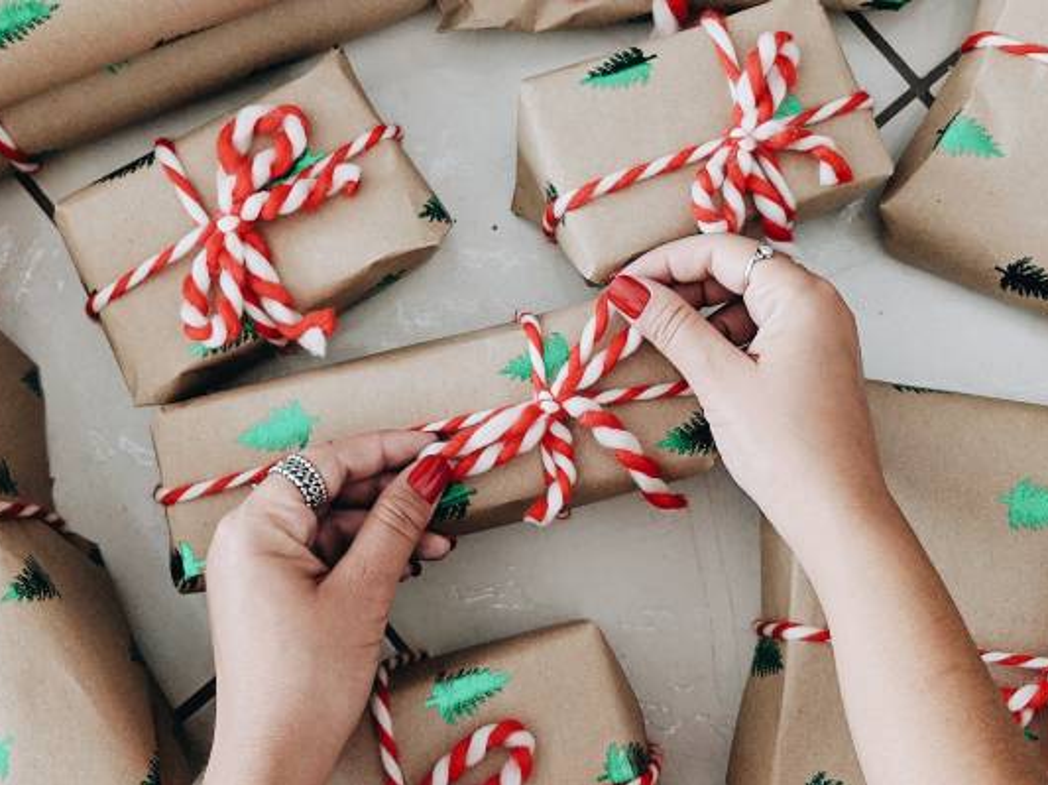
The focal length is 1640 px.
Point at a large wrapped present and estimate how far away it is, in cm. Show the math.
Position in the image: (470, 420)
Opposite edges: (160, 455), (695, 404)
Apparent size = √((695 − 160)² + (455 − 404)²) = 537 px
Real size ≈ 21.5 cm
Distance = focal length × real size ÷ apparent size = 1640 × 21.5 ÷ 537 = 65.7 cm
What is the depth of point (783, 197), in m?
0.673
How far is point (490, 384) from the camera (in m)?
0.658
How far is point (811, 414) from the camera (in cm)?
59.9
